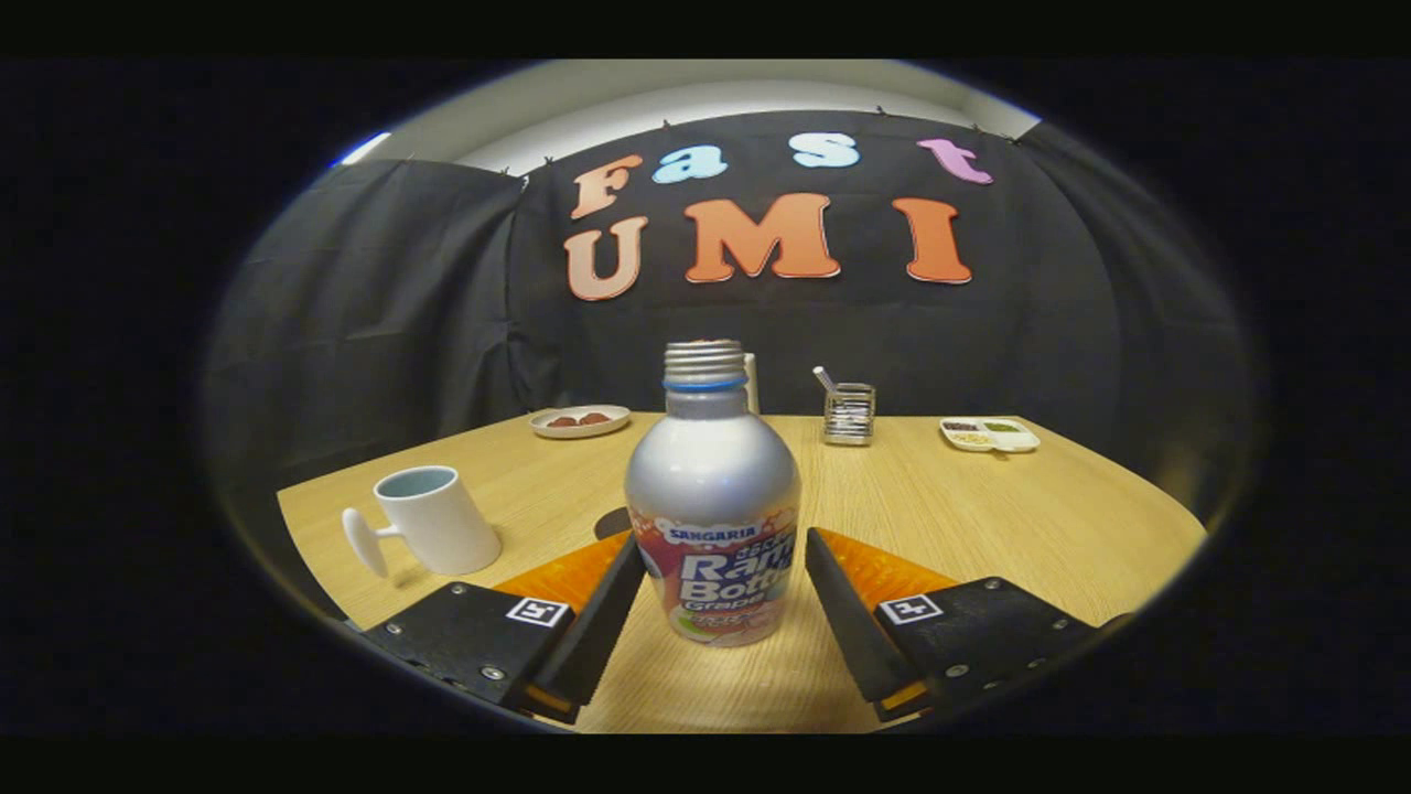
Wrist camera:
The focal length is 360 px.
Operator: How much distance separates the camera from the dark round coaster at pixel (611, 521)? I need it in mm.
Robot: 331 mm
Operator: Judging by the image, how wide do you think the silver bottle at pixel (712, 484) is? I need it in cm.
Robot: 6.6 cm
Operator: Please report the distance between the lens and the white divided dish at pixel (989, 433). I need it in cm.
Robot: 49.0 cm
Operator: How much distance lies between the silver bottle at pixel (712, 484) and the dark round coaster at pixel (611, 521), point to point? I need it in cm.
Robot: 25.5 cm
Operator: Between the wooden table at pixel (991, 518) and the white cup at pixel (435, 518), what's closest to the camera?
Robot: The white cup
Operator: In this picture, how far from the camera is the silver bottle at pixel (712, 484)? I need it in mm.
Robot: 118 mm
